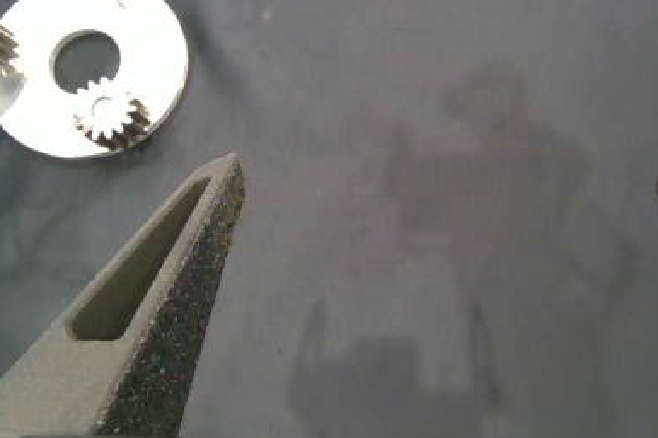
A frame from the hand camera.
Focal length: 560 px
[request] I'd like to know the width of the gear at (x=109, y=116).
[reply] 5.1 cm
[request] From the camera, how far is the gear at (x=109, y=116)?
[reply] 35.9 cm
